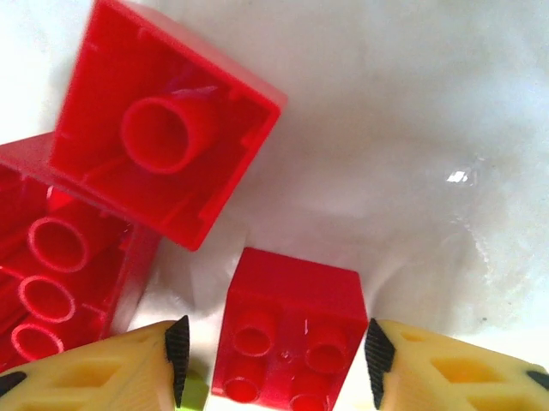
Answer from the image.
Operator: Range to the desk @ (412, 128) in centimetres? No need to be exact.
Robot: 7
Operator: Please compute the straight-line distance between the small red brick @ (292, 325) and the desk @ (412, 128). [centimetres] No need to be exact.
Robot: 5
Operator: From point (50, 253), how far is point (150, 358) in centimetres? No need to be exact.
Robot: 3
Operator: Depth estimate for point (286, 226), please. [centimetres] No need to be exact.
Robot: 9
